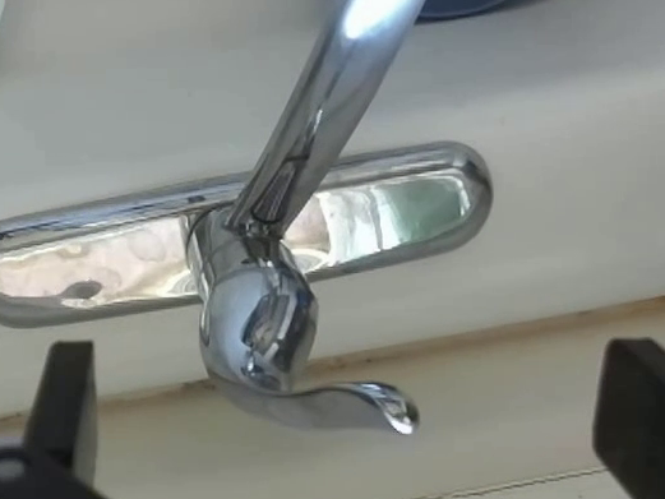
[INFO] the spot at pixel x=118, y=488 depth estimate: 43 cm
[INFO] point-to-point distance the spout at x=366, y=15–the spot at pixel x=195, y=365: 22 cm
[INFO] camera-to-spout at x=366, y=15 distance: 31 cm
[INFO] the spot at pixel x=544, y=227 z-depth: 49 cm
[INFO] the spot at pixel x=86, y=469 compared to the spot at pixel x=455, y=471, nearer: the spot at pixel x=86, y=469
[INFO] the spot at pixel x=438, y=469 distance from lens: 44 cm
